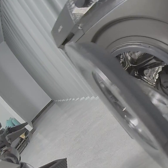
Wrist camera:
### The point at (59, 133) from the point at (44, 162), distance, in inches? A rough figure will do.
My estimate is 20 in.

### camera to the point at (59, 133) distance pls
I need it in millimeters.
It's 1700 mm away.

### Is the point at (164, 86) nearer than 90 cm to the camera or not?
yes

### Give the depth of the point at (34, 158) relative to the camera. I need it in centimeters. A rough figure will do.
Approximately 159 cm.

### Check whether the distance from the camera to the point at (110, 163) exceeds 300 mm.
yes

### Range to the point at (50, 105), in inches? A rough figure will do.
156 in or so.

